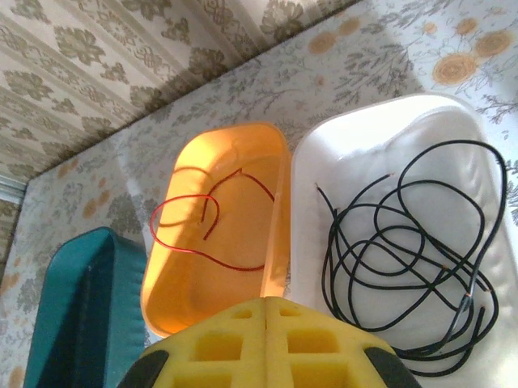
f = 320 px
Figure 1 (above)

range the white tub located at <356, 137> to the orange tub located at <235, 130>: 141 millimetres
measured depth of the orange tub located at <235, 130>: 380 millimetres
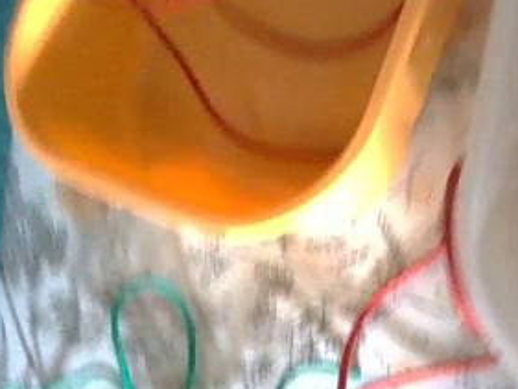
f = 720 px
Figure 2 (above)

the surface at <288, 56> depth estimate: 299 millimetres
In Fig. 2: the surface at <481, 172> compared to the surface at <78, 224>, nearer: The surface at <481, 172>
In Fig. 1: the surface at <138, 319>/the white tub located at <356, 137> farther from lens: The surface at <138, 319>
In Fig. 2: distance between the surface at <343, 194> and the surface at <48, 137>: 122 millimetres
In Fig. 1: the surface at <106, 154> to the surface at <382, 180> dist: 538 millimetres
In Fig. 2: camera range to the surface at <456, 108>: 266 millimetres
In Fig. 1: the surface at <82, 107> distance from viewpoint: 596 millimetres
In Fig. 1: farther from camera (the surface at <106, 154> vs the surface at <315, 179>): The surface at <106, 154>
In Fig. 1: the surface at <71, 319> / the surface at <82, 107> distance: 379 millimetres
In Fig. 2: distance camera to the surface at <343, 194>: 227 millimetres
